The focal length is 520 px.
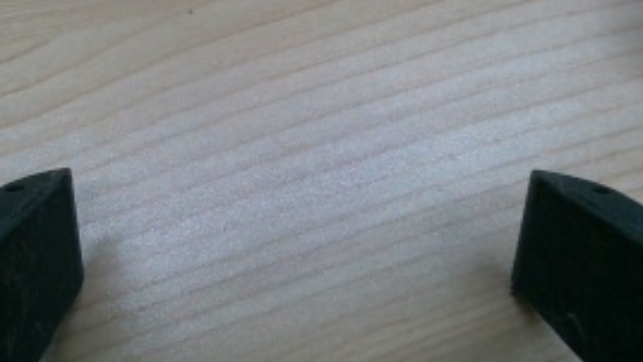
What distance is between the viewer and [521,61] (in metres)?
0.133

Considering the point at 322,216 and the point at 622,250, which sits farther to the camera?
the point at 322,216

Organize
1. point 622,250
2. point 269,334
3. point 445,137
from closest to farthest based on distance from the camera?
point 622,250 < point 269,334 < point 445,137

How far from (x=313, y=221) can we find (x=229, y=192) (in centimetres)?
1.8

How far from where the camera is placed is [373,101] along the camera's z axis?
0.402 feet

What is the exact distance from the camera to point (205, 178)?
0.109 metres

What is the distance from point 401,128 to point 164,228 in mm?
57

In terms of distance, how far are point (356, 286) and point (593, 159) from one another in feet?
0.202

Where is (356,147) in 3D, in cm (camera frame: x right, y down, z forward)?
(0.7, -0.7, 11.7)

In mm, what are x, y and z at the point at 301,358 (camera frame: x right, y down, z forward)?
(-4, 32, 96)

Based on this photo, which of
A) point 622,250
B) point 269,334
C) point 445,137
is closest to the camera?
point 622,250

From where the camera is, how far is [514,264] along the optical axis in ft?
0.348

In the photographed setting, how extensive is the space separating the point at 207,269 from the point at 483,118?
0.232 feet

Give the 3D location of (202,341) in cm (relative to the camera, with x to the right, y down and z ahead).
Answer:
(-2.2, 3.0, 9.4)

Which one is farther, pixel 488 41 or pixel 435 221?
pixel 488 41

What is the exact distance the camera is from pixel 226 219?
0.346ft

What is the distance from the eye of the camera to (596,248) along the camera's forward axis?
0.076 meters

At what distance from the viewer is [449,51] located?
0.132 meters

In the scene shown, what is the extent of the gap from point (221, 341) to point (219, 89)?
0.185 ft

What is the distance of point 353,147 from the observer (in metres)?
0.117

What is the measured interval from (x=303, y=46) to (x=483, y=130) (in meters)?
0.046

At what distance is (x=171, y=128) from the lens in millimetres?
113

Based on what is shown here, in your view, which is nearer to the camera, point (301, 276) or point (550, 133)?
point (301, 276)
